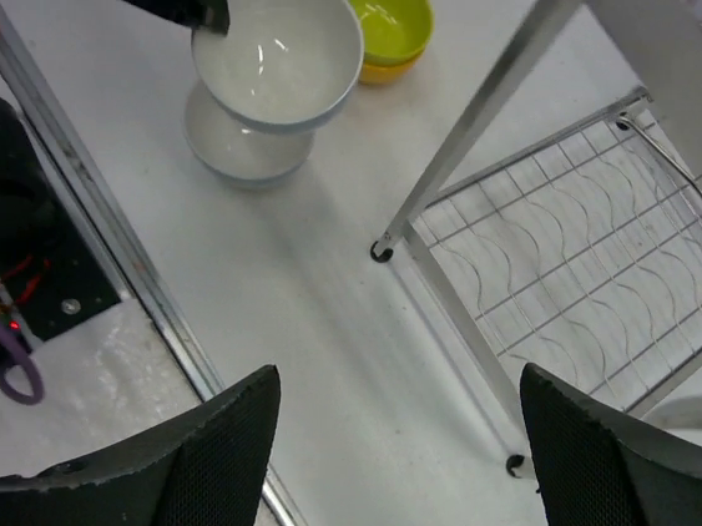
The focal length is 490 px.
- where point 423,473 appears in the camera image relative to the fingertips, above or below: Below.
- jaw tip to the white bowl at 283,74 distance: 32.0 cm.
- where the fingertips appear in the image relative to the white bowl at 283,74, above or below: Below.
